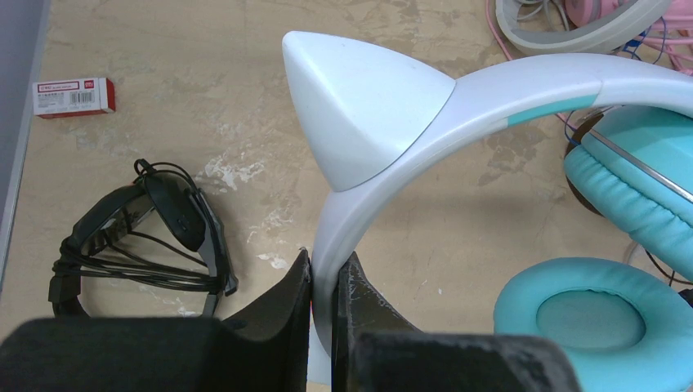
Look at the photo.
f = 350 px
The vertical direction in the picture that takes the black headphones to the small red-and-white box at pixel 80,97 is up.
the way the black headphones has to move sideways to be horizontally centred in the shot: right.
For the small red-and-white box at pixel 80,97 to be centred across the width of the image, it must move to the right.
